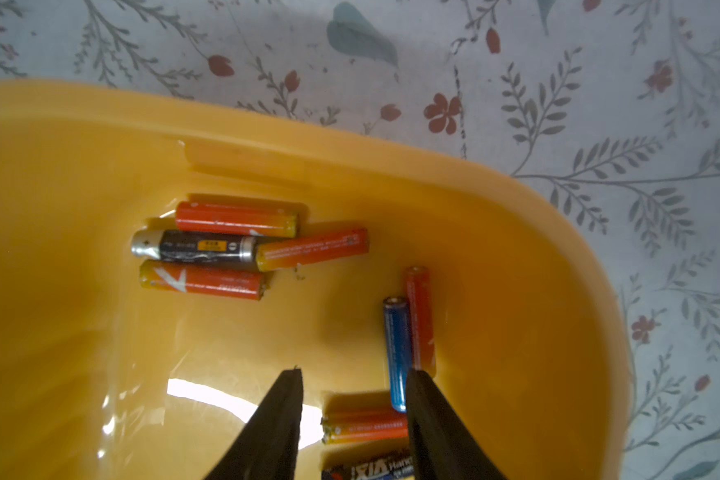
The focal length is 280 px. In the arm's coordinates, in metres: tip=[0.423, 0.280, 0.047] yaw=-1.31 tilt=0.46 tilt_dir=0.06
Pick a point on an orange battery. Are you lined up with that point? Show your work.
Orange battery: pixel (363, 426)
Where the gripper would land: (349, 354)
Error right in the picture ≈ 0.006 m
Error up in the picture ≈ -0.027 m
Picture right, in the arm's axes = (cos(yaw), sin(yaw)) = (cos(-1.31), sin(-1.31)) = (0.258, -0.966)
Picture up, in the arm's axes = (-sin(yaw), cos(yaw)) = (0.966, 0.258)
Move = error right · picture right + error up · picture up = 0.006 · (0.258, -0.966) + (-0.027) · (0.966, 0.258) = (-0.025, -0.013) m
Goal = tip + move = (0.423, 0.280) + (-0.025, -0.013) = (0.398, 0.267) m
Distance to move = √((-0.025)² + (-0.013)²) = 0.028 m
Lined up (within 0.02 m)? 0.028 ≥ 0.02, so no
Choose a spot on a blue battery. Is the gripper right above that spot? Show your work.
Blue battery: pixel (396, 352)
Where the gripper would land: (349, 354)
Error right in the picture ≈ 0.019 m
Error up in the picture ≈ 0.004 m
Picture right, in the arm's axes = (cos(yaw), sin(yaw)) = (cos(-1.31), sin(-1.31)) = (0.258, -0.966)
Picture up, in the arm's axes = (-sin(yaw), cos(yaw)) = (0.966, 0.258)
Move = error right · picture right + error up · picture up = 0.019 · (0.258, -0.966) + 0.004 · (0.966, 0.258) = (0.009, -0.017) m
Goal = tip + move = (0.423, 0.280) + (0.009, -0.017) = (0.432, 0.263) m
Distance to move = √(0.009² + (-0.017)²) = 0.019 m
Lined up (within 0.02 m)? 0.019 < 0.02, so yes
